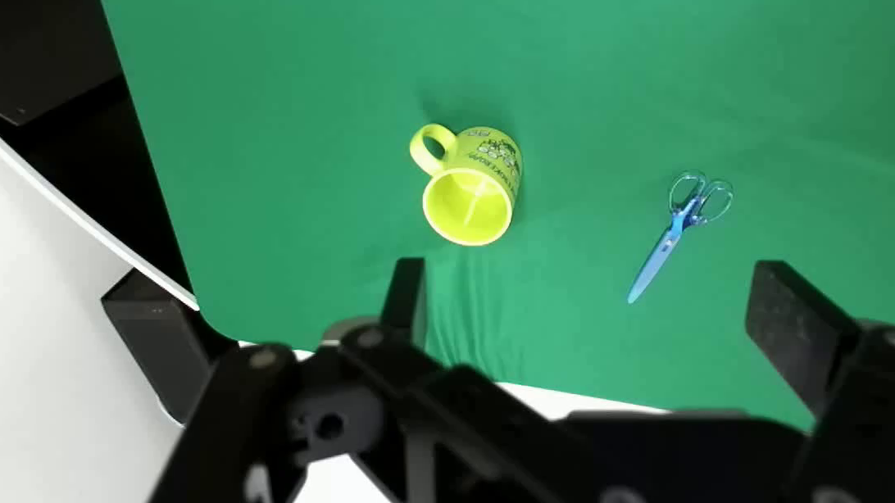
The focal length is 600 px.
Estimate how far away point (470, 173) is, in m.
0.57
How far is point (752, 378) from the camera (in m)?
0.75
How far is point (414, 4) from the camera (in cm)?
57.6
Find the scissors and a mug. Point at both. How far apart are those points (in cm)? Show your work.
Scissors: pixel (684, 209), depth ≈ 63.2 cm
Mug: pixel (477, 172), depth ≈ 57.2 cm
Offset across the image ≈ 22.1 cm
Depth offset = 63.2 − 57.2 = 6.0 cm
Distance = √(offset across the image² + depth offset²) = √(22.1² + 6.0²) = 22.9 cm
